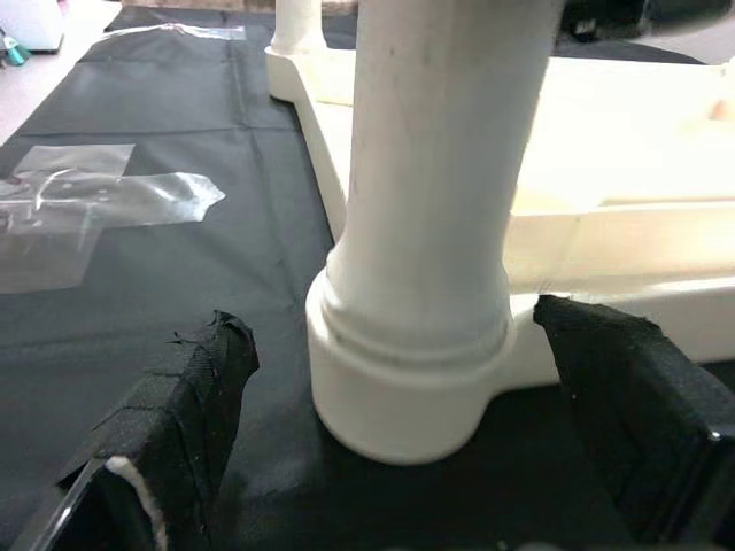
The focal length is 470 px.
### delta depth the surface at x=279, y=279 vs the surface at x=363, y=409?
87 millimetres.

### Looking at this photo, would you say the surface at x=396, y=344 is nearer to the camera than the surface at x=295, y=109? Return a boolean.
True

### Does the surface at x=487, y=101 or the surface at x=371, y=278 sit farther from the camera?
The surface at x=371, y=278.

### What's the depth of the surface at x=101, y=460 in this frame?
57 millimetres.

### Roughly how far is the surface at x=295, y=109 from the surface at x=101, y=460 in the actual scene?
377 millimetres.

